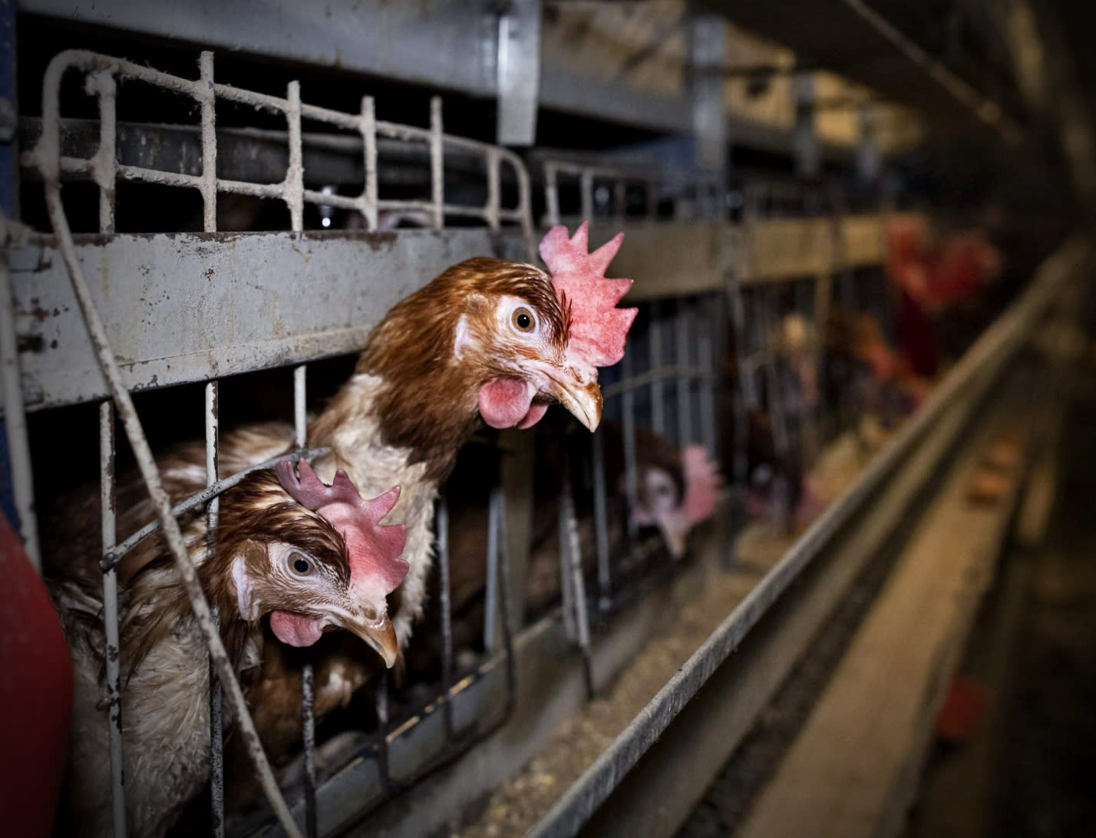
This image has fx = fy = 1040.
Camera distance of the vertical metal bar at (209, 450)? 45.6 cm.
